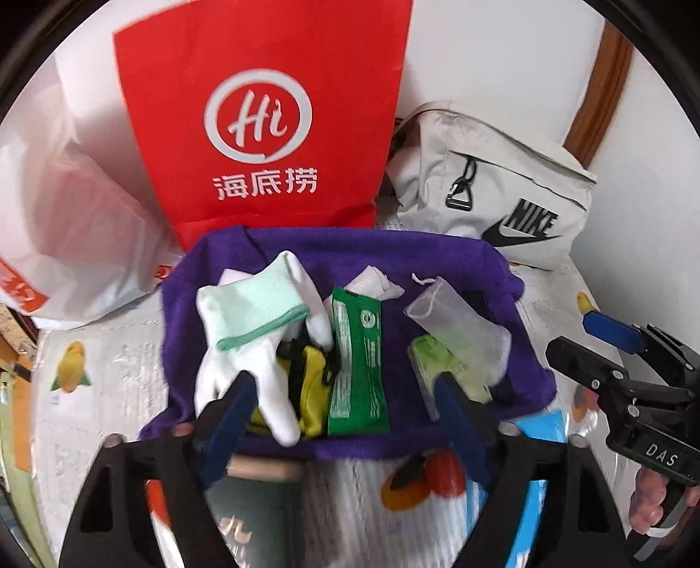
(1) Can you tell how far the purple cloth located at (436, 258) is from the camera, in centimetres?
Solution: It's about 29.4 centimetres away.
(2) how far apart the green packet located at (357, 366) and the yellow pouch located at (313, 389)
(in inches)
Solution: Around 1.8 inches, point to point.
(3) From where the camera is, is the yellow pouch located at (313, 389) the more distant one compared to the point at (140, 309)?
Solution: no
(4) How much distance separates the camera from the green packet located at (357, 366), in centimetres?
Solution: Approximately 21.1 centimetres.
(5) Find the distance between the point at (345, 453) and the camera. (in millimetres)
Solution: About 162 millimetres.
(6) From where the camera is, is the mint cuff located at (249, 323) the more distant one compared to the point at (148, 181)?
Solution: no
